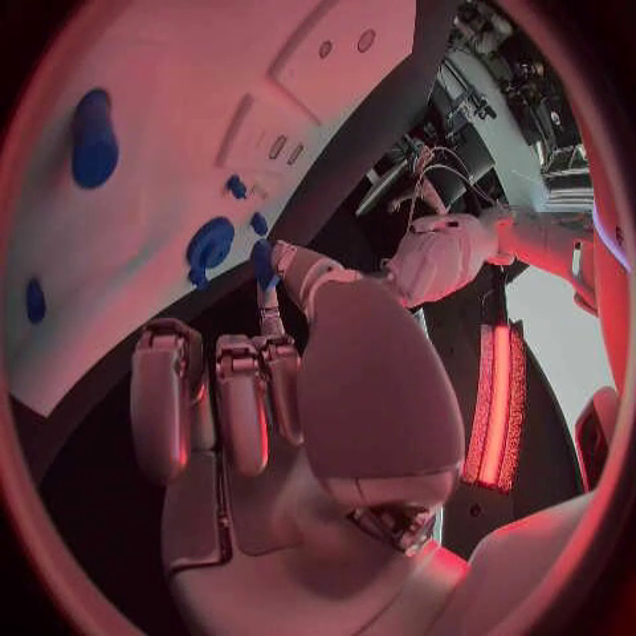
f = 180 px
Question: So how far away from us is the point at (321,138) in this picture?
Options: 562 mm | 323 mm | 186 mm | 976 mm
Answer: 186 mm

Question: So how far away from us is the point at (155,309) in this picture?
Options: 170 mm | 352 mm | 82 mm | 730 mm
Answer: 170 mm

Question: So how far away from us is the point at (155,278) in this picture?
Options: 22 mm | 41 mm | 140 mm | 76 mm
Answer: 140 mm

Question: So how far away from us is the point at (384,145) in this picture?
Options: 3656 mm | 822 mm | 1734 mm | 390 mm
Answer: 390 mm

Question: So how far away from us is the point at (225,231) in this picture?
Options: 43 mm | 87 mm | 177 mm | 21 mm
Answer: 177 mm

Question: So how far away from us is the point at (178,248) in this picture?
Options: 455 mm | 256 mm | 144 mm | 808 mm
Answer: 144 mm

